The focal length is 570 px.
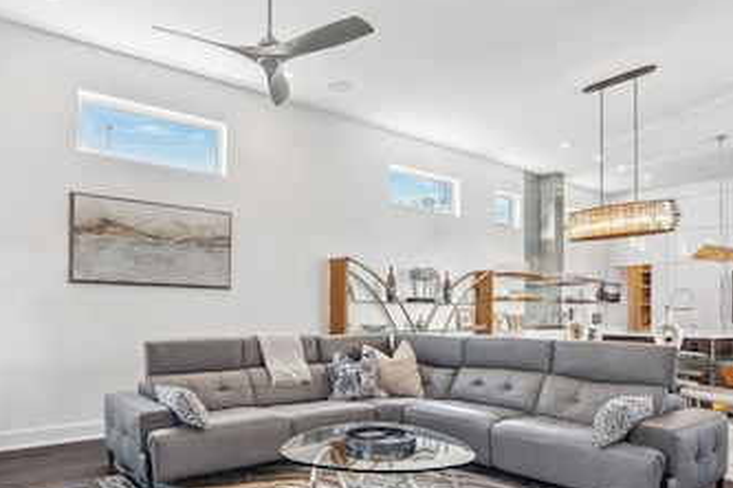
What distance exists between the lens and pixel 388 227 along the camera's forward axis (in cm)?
748

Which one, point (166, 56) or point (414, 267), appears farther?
point (414, 267)

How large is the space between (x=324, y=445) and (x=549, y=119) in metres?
5.48

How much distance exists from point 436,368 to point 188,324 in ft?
7.88

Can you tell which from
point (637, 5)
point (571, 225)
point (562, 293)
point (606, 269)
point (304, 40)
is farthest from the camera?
point (606, 269)

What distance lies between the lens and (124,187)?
5084 millimetres

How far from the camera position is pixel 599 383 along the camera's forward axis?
4.03m

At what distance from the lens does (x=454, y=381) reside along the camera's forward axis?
485cm

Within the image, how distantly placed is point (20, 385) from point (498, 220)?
277 inches

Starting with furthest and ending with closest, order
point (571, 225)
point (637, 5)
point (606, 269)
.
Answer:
point (606, 269)
point (571, 225)
point (637, 5)

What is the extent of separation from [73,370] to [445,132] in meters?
5.33

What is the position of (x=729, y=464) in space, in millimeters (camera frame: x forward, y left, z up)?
(4390, -2650, -1661)

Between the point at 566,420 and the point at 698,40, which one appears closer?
the point at 566,420

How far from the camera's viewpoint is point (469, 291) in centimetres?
797

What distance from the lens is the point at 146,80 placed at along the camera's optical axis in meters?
5.35

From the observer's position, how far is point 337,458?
2764 millimetres

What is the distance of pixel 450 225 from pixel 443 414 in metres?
4.56

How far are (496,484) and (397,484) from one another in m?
0.67

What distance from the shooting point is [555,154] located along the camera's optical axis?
888 centimetres

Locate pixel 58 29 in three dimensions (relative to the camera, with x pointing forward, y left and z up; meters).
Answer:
(4.71, 2.57, 1.76)

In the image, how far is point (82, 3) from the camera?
4.31 meters

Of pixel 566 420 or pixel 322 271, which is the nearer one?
pixel 566 420

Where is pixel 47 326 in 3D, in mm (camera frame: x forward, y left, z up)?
(4520, 2691, -701)
